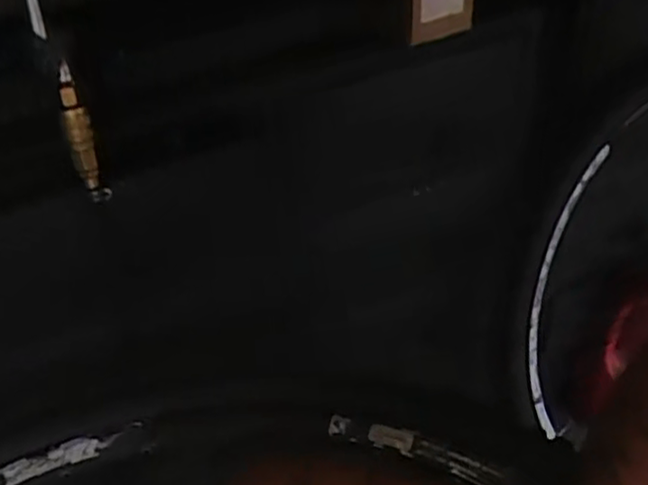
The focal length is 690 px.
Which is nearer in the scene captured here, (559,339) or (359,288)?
(359,288)

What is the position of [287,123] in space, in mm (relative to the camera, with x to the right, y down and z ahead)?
(-35, -114, 666)

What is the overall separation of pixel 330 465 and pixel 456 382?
1.710 feet

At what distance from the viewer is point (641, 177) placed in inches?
41.84

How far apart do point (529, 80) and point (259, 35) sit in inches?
13.57

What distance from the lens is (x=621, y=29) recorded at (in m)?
0.883

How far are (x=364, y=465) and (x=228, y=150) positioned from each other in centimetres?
33.3

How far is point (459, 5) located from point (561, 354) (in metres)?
0.740

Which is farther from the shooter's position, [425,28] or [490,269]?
[490,269]

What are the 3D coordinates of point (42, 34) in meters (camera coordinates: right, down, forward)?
(-0.186, -0.138, 0.459)

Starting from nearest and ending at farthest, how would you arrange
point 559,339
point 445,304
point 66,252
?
point 66,252
point 445,304
point 559,339

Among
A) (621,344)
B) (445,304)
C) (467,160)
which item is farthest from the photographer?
(621,344)

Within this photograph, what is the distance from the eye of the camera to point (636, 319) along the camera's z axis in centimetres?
108.0

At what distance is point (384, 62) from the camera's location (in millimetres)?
631

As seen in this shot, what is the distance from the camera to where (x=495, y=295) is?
0.942 meters

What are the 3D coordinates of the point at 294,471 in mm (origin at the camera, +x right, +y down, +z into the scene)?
(-21, 163, 494)

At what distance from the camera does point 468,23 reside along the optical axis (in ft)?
2.397

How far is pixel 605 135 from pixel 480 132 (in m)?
0.153

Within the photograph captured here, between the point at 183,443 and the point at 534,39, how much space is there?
0.585m

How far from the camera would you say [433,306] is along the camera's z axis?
94.5 centimetres

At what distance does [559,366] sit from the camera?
1235 millimetres

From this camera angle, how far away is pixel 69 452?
509mm
